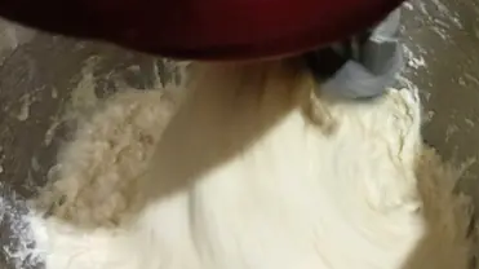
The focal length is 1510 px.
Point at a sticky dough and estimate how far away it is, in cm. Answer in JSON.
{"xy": [248, 234], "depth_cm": 58.7}
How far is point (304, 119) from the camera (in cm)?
60.3
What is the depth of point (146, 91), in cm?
65.0
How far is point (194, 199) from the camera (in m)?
0.594
